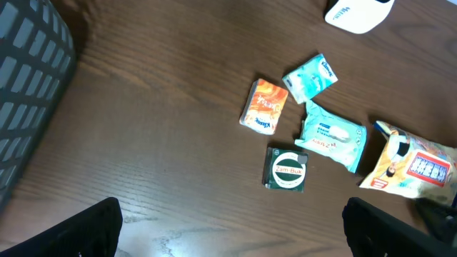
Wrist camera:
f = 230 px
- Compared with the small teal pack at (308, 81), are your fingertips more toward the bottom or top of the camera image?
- The fingertips are nearer the bottom of the camera image than the small teal pack at (308, 81).
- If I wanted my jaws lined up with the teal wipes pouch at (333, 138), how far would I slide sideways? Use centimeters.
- Probably 16.5 cm to the right.
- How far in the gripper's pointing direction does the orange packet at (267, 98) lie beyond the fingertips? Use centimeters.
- 26.5 cm.
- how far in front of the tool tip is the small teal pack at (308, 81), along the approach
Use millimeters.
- Looks like 293 mm.
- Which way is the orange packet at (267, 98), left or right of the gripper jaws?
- Confirmed: right.
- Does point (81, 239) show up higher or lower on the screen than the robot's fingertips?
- In the image, point (81, 239) appears lower than the robot's fingertips.
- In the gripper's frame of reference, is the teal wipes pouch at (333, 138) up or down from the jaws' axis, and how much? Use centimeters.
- Go 10.4 cm down.
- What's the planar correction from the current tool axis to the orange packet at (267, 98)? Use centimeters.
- Move the gripper 5.6 cm to the right and 4.1 cm down.
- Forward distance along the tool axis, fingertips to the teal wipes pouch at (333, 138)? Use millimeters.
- It's 256 mm.
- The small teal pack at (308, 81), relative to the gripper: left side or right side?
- Right, I think.
